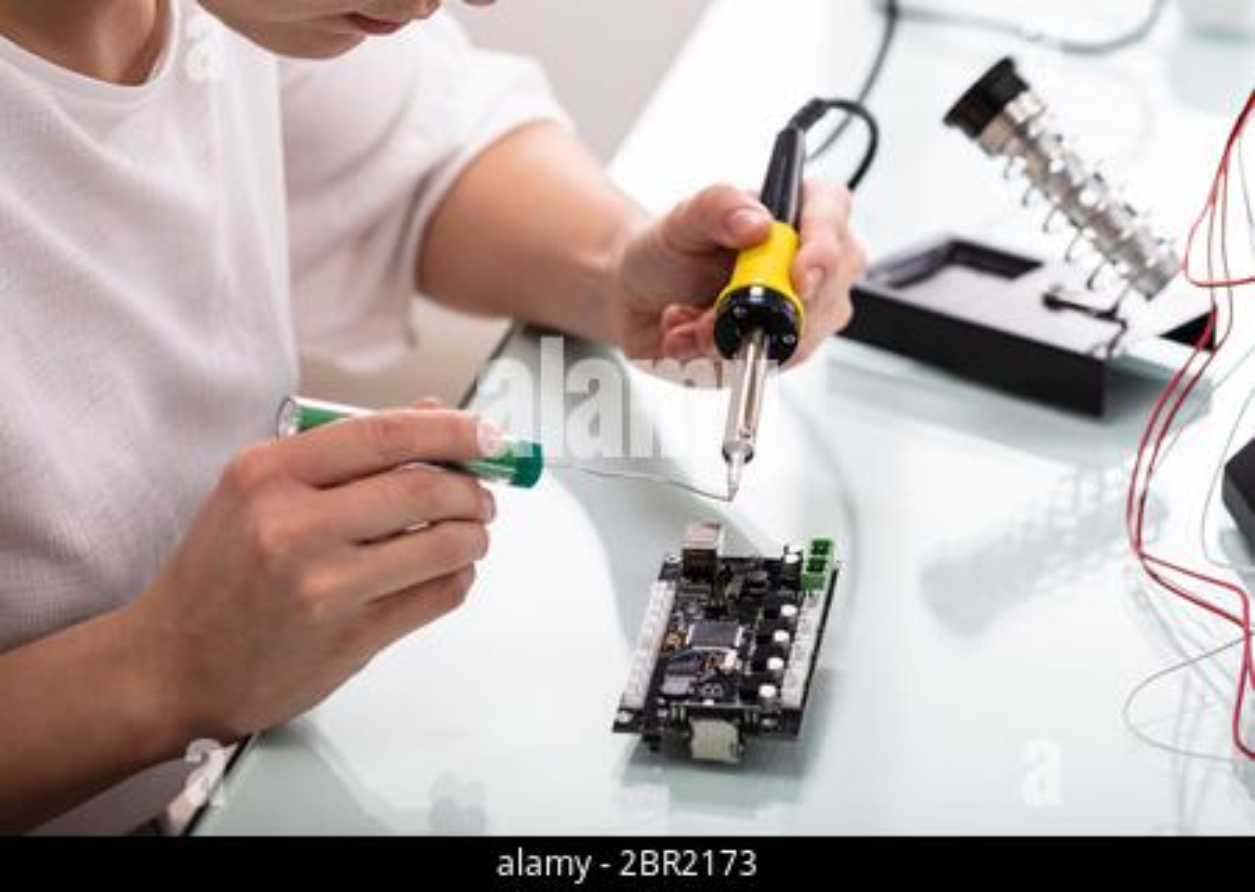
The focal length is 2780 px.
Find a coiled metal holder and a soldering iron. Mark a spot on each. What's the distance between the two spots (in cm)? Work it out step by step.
Coiled metal holder: at (1063, 182), depth ≈ 126.3 cm
Soldering iron: at (768, 285), depth ≈ 117.1 cm
Gap in the image plane ≈ 14.8 cm
Depth gap = 126.3 - 117.1 = 9.2 cm
Total distance = √(gap in the image plane² + depth gap²) = √(14.8² + 9.2²) = 17.4 cm
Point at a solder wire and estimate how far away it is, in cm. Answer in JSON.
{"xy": [642, 478], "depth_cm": 123.1}
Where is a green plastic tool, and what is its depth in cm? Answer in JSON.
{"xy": [495, 466], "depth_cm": 107.2}
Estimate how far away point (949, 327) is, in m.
1.285
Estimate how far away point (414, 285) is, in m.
1.522
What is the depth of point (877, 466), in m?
1.231
